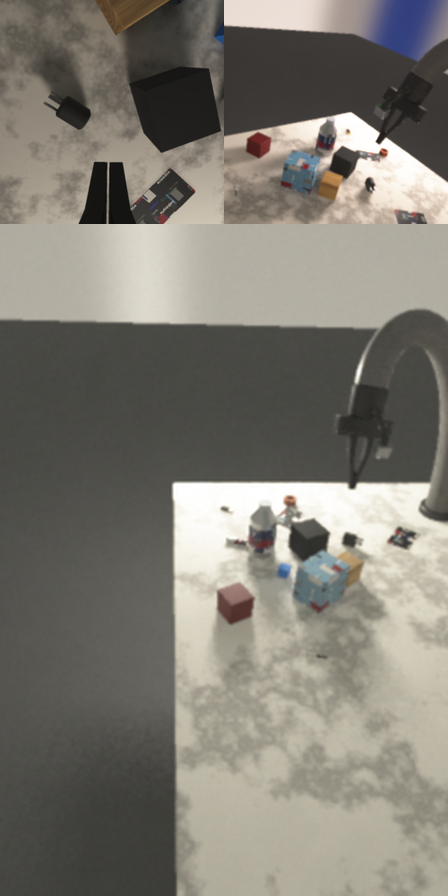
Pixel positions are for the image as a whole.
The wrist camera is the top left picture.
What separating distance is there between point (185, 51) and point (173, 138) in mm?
110

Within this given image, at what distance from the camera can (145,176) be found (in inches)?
11.42

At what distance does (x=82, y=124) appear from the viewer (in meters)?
0.230

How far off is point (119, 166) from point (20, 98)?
17.5 cm

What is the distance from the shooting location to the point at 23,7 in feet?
0.752

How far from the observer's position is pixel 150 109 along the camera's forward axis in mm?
205

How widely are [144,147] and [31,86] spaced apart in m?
0.150

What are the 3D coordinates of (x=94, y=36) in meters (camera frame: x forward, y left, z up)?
(0.245, 0.019, 0.081)

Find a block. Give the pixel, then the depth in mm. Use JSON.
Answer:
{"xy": [176, 107], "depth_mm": 208}

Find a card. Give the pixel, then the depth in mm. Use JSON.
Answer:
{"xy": [161, 201], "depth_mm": 301}

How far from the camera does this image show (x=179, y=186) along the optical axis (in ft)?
0.983

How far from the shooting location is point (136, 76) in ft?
0.854

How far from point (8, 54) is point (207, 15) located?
0.222 m

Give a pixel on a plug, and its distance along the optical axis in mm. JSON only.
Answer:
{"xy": [70, 110], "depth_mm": 225}

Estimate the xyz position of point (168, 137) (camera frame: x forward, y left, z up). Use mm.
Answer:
(213, -53, -24)

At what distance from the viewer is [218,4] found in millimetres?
256

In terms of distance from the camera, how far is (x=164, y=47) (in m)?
0.258
